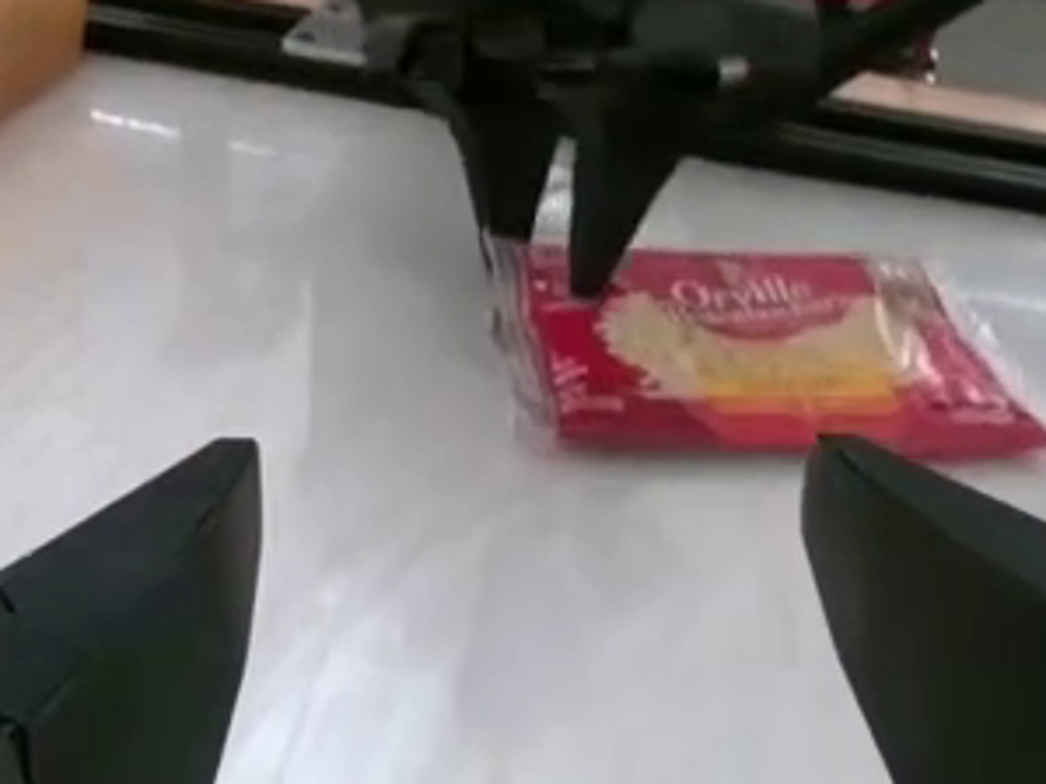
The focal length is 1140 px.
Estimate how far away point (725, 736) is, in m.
0.263
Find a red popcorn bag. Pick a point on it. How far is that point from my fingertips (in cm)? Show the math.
Where the fingertips would meet: at (537, 499), depth ≈ 11.0 cm
Red popcorn bag: at (739, 355), depth ≈ 36.7 cm
Forward = object depth - fingertip depth = 36.7 - 11.0 = 25.7 cm
Right of the fingertips ≈ 8.9 cm
Down from the fingertips ≈ -0.2 cm
Straight-line distance = √(forward² + right² + down²) = √(25.7² + 8.9² + (-0.2)²) = 27.2 cm
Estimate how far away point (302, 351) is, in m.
0.375
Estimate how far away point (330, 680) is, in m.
0.266
